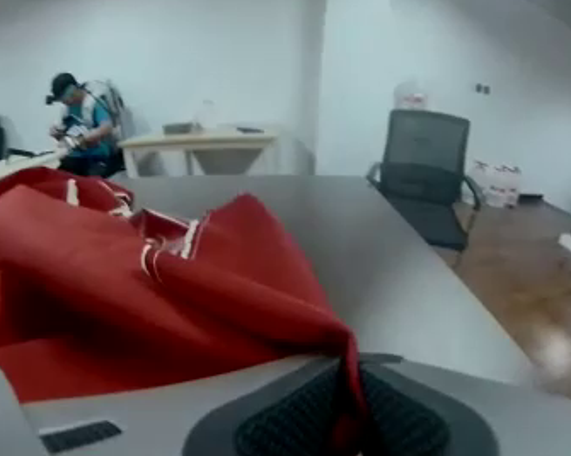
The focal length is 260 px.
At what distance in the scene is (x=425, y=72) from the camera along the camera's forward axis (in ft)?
7.047

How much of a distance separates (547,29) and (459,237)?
11.193 ft

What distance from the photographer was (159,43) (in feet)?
6.828

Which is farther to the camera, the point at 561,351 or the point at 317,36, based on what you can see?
the point at 317,36

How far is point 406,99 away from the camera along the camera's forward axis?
214.9 cm

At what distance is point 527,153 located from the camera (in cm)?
240.1

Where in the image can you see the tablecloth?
(125,254)

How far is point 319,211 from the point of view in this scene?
0.525m

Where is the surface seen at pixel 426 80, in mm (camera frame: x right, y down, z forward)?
(1348, -1495, 2080)

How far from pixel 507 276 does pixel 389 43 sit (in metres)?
2.392

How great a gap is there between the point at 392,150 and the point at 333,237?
1.219 meters

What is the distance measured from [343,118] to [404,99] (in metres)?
0.662

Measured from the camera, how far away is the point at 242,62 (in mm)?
2196

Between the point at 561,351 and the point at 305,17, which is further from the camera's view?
the point at 305,17

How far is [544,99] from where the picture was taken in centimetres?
202.7

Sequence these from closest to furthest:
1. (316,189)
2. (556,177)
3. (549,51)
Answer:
(316,189) < (549,51) < (556,177)

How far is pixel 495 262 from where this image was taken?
62.08 inches

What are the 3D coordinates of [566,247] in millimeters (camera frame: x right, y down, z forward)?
(2767, 225, 1621)
